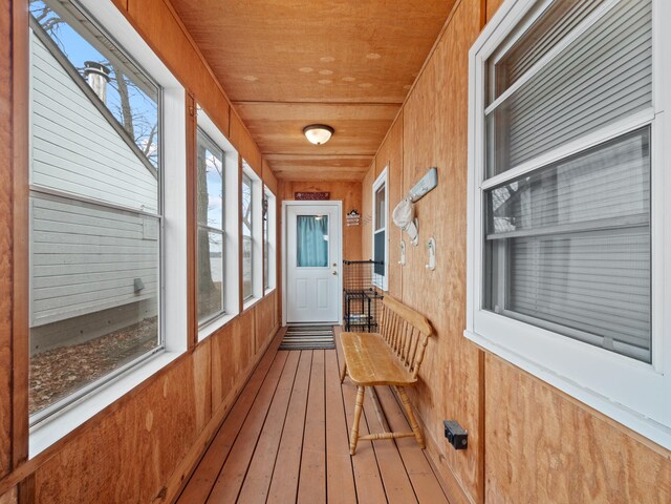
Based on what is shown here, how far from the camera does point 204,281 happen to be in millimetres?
2092

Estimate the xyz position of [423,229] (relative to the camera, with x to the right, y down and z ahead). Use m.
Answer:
(0.58, -0.15, 2.01)

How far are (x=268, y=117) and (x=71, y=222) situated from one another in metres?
1.98

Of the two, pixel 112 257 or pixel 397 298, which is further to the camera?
pixel 397 298

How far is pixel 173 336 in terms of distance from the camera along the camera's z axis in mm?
1597

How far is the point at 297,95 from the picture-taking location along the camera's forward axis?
2.29 metres

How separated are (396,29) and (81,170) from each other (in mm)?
1597

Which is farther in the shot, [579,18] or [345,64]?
[345,64]

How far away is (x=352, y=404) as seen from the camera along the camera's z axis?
2.39 m

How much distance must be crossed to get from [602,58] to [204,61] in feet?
6.38

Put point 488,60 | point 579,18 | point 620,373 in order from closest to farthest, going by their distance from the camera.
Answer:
point 620,373
point 579,18
point 488,60

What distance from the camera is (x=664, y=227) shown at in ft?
2.09

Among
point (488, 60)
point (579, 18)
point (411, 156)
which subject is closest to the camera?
point (579, 18)

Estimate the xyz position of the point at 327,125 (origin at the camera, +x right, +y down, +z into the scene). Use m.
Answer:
(-0.07, -1.17, 2.83)

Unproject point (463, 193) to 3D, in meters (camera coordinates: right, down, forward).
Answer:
(0.61, -0.27, 1.44)

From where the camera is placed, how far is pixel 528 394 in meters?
1.00

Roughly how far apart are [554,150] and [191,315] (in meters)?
1.74

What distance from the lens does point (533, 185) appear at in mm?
1055

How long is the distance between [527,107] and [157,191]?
170 centimetres

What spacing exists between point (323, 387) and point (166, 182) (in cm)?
203

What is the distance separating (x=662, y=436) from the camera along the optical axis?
62 cm

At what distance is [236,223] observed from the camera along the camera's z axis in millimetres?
2562

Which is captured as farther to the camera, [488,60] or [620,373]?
[488,60]
